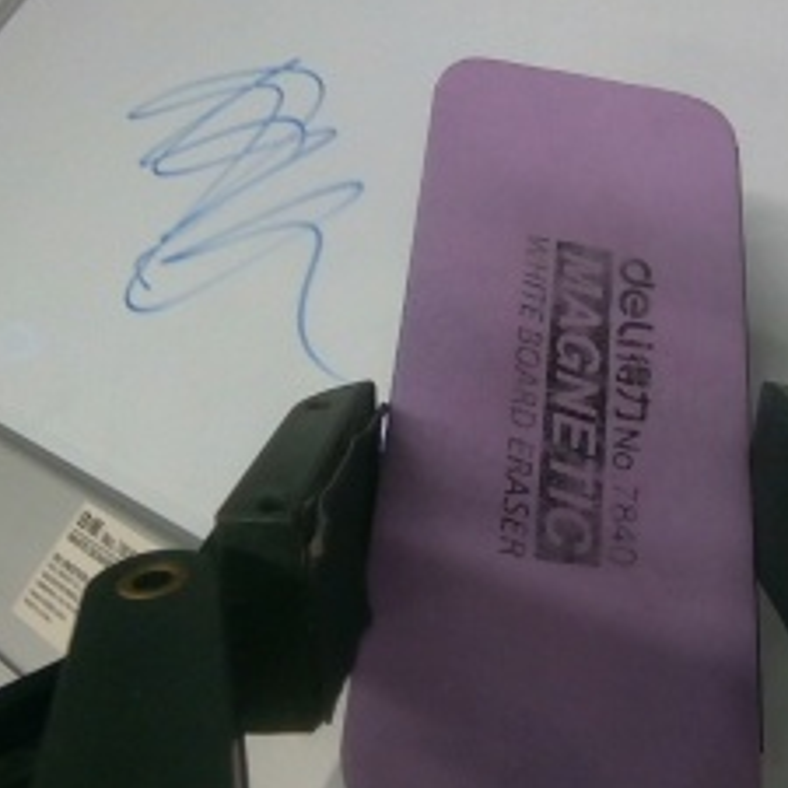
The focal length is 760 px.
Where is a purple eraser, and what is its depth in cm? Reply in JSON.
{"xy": [555, 705], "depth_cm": 8.3}
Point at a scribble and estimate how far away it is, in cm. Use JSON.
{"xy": [246, 134], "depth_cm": 24.8}
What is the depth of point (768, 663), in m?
0.126
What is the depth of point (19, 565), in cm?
19.9
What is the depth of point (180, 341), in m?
0.218
